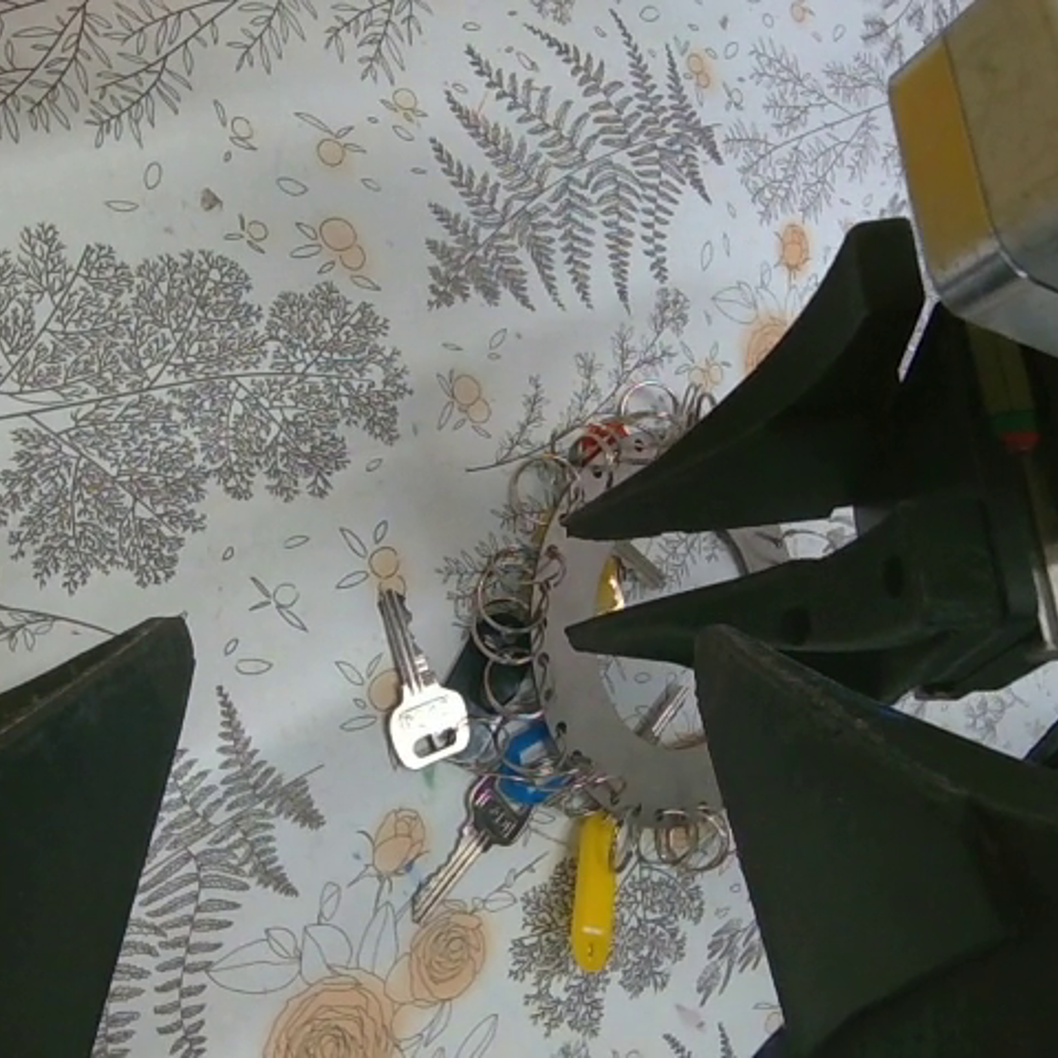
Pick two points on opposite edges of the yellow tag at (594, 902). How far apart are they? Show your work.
True size ≈ 4.7 cm
Edge pixels: (588, 971), (602, 815)
Size in the image = √((602 - 588)² + (971 - 815)²) = 157 px
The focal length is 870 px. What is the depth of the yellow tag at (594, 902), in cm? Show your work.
Depth = focal length × true size / size in the image = 870 × 4.7 / 157 = 26.0 cm
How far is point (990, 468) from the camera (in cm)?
14.1
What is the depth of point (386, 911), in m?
0.247
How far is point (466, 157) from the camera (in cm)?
27.5
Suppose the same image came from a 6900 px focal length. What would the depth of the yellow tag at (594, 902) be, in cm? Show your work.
Depth = focal length × true size / size in the image = 6900 × 4.7 / 157 = 206.6 cm
